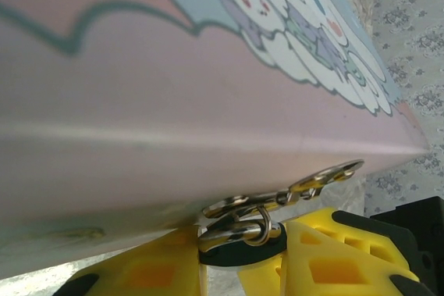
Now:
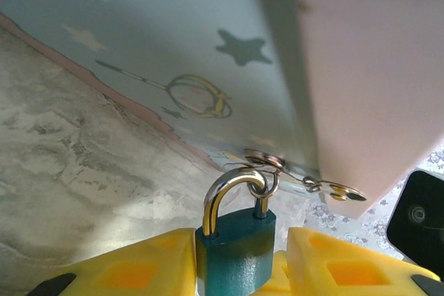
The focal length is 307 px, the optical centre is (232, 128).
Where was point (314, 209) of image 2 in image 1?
[376, 182]
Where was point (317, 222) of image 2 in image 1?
[383, 195]
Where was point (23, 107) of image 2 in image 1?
out of view
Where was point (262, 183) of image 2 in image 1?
moved
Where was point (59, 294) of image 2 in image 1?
on the gripper
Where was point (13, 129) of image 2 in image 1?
out of view
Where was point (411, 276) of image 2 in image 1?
on the gripper
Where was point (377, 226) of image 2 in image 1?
out of view
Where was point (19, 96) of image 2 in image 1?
out of view
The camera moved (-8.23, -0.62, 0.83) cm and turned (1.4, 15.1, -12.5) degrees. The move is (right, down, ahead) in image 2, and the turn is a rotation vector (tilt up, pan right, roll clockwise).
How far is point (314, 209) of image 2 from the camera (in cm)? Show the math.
Match in image 1: (376, 182)
Lens distortion: small
Corrected for the turn = (376, 182) rotated by (-1.4, -15.1, 12.5) degrees = (273, 205)
Disparity in x = 273 - 314 = -41 px
Pixels from centre = 273 - 232 = 41 px
Depth = (focal length * move right - pixels from centre * move ahead) / disparity = (307 * (-8.23) - 41 * 0.83) / (-41) = (-2526.61 - 34.03) / (-41) = -2560.64 / (-41) = 62.5 cm
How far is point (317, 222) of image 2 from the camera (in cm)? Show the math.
Match in image 1: (383, 195)
Lens distortion: small
Corrected for the turn = (383, 195) rotated by (-1.4, -15.1, 12.5) degrees = (276, 218)
Disparity in x = 276 - 317 = -41 px
Pixels from centre = 276 - 232 = 44 px
Depth = (focal length * move right - pixels from centre * move ahead) / disparity = (307 * (-8.23) - 44 * 0.83) / (-41) = (-2526.61 - 36.52) / (-41) = -2563.13 / (-41) = 62.5 cm
